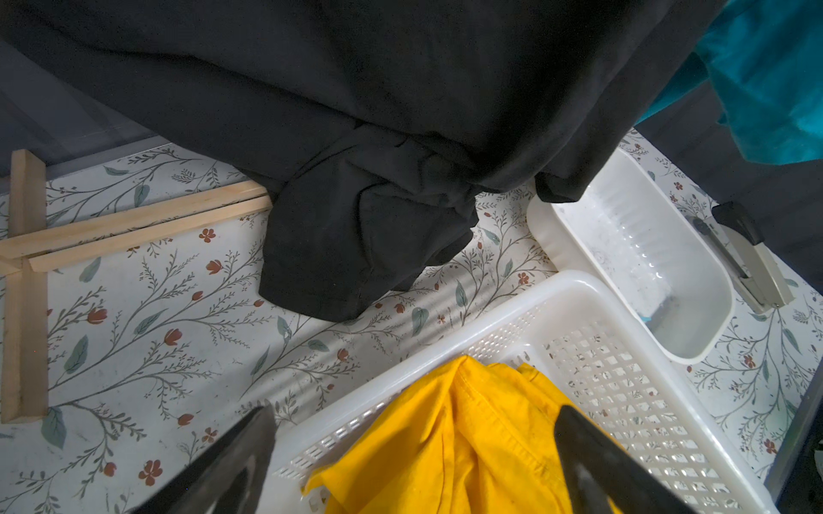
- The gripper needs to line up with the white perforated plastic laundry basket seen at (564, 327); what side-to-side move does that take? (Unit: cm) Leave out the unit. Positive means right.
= +15
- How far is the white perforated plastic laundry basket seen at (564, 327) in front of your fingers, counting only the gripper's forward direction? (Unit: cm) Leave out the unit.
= 17
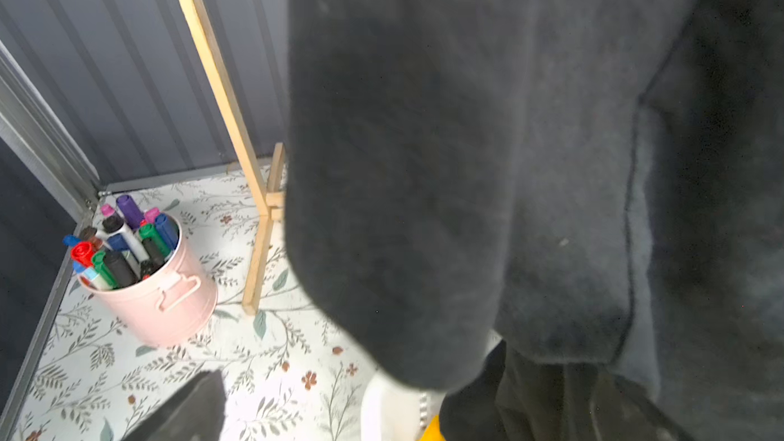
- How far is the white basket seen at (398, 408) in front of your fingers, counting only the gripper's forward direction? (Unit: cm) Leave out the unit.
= 14
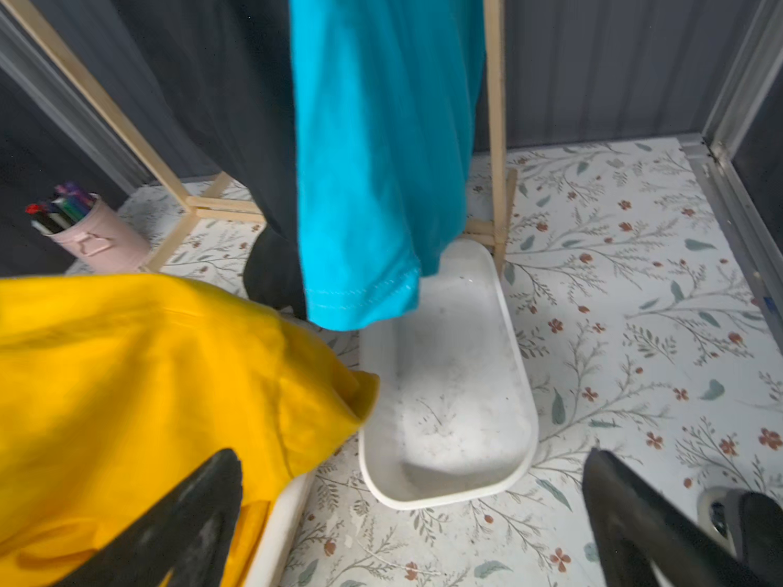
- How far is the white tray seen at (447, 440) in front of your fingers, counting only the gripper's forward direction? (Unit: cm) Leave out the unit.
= 19
